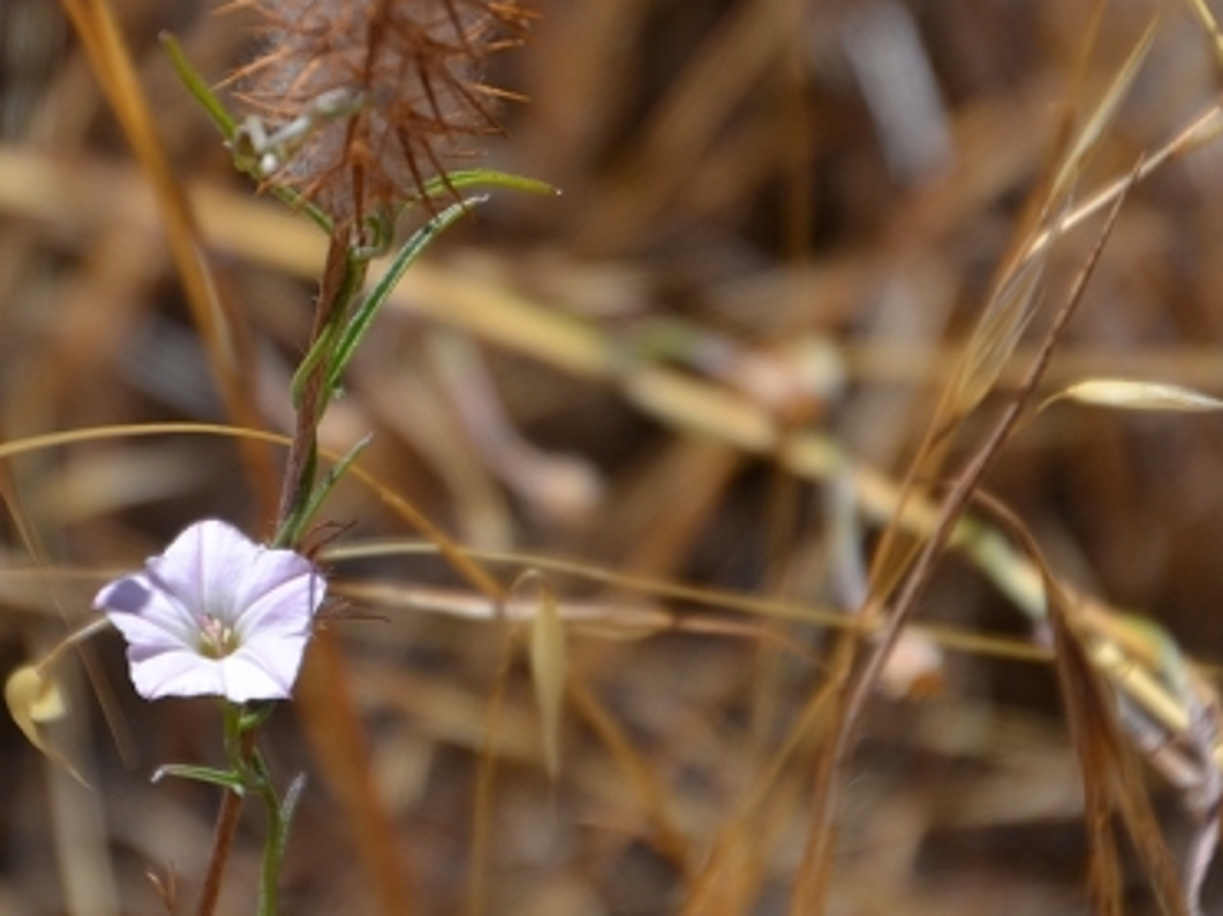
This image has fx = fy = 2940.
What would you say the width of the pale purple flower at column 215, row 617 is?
About 1.8 centimeters, judging by the image.

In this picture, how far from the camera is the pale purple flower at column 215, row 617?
Somewhere near 26.2 centimeters.

